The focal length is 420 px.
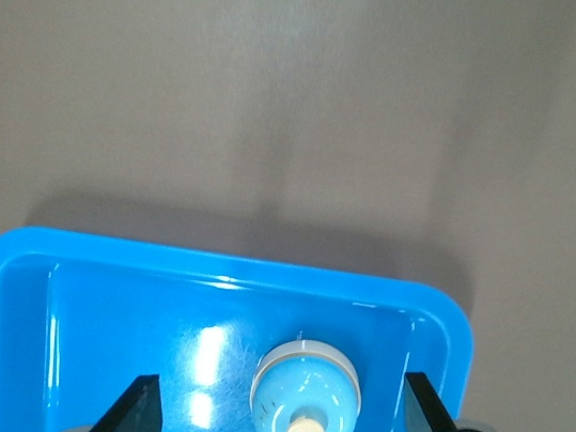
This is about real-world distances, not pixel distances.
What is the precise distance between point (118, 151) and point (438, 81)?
180 millimetres

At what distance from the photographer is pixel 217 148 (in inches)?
9.16

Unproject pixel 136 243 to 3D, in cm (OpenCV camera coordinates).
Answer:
(-7.6, 1.4, 21.1)

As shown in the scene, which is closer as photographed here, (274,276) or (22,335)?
(274,276)

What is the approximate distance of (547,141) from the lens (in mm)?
220

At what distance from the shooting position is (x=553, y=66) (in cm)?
21.4

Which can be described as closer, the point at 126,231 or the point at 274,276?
the point at 274,276

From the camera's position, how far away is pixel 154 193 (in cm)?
23.9

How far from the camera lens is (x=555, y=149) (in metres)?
0.220

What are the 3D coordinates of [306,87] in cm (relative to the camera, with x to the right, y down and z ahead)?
(1.0, -6.9, 22.5)

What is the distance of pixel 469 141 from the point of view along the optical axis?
0.731ft

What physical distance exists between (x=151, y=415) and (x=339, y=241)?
0.133 m

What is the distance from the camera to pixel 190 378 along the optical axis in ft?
0.824

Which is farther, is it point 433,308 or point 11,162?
point 11,162

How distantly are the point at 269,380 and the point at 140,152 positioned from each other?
0.471ft

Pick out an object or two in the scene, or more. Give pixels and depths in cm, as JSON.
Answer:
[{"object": "bell", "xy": [304, 394], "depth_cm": 20.6}]

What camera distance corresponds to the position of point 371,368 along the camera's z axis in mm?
243

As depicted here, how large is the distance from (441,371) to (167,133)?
7.75 inches
